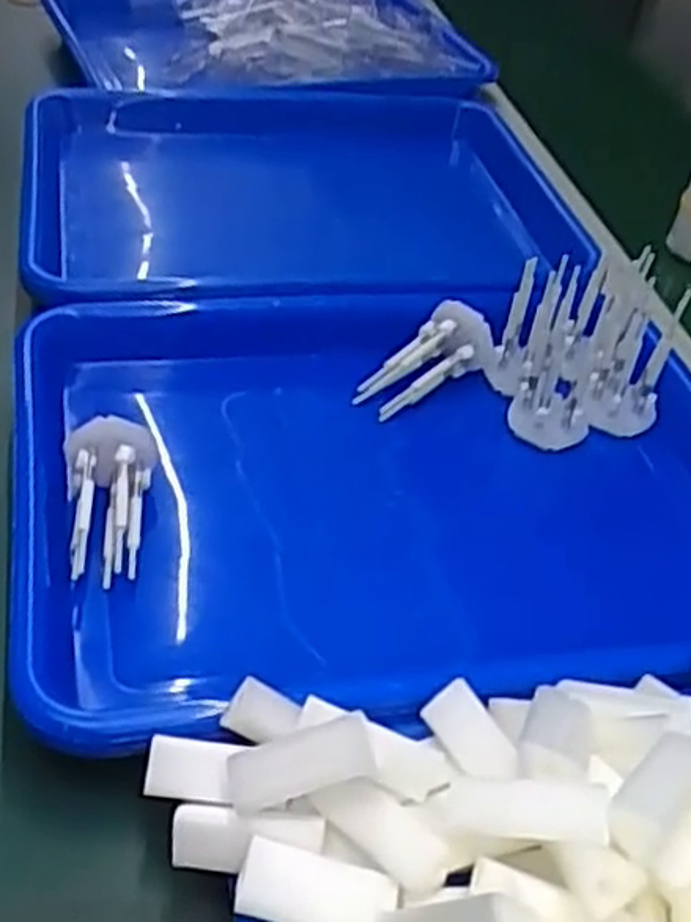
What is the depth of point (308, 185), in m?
0.62
